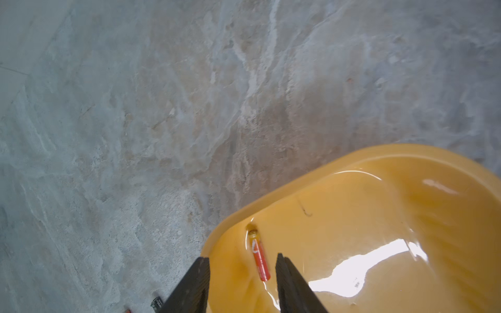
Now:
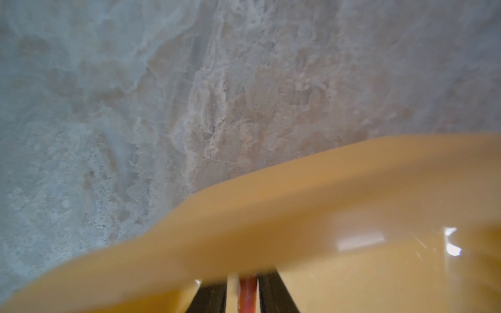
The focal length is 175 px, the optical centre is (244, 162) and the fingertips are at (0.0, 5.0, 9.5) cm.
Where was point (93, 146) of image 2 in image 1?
[191, 199]
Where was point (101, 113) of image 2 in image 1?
[194, 183]
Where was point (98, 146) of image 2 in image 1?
[193, 199]
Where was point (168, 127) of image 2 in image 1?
[224, 182]
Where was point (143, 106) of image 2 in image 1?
[212, 175]
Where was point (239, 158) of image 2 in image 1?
[261, 189]
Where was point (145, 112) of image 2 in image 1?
[213, 178]
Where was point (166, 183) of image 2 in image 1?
[227, 210]
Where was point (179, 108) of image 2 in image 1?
[228, 172]
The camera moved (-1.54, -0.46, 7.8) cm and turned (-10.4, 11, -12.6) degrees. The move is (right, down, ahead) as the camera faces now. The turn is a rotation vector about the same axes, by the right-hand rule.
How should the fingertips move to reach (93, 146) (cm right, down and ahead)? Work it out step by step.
Match in image 1: (191, 199)
Lens distortion: small
Without the rotation = (191, 199) rotated by (10.4, -11, 12.6) degrees = (149, 152)
Shift in x = 149 - 93 = 56 px
Pixels from centre = 149 - 244 = -95 px
Depth = (focal length * move right - pixels from centre * move ahead) / shift = (175 * (-1.54) - (-95) * 7.8) / 56 = (-269.5 - (-741)) / 56 = 471.5 / 56 = 8.4 cm
Right of the camera = (x - centre x) * depth / focal length = (93 - 244) * 8.4 / 175 = -7.2 cm
Down from the camera = (y - centre y) * depth / focal length = (146 - 162) * 8.4 / 175 = -0.8 cm
From the fingertips = (right, down, depth) - fingertips = (-7.2, -0.8, 8.4) - (0.0, 5.0, 9.5) = (-7.2, -5.8, -1.1) cm
Between the fingers? no
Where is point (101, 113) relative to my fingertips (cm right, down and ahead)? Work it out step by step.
Match in image 1: (194, 183)
Lens distortion: small
Without the rotation = (194, 183) rotated by (10.4, -11, 12.6) degrees = (155, 135)
Shift in x = 155 - 101 = 54 px
Pixels from centre = 155 - 244 = -89 px
Depth = (focal length * move right - pixels from centre * move ahead) / shift = (175 * (-1.54) - (-89) * 7.8) / 54 = (-269.5 - (-694.2)) / 54 = 424.7 / 54 = 7.9 cm
Right of the camera: about -6.4 cm
Down from the camera: about -2.0 cm
From the fingertips = (right, down, depth) - fingertips = (-6.4, -2.0, 7.9) - (0.0, 5.0, 9.5) = (-6.4, -7.0, -1.6) cm
Between the fingers? no
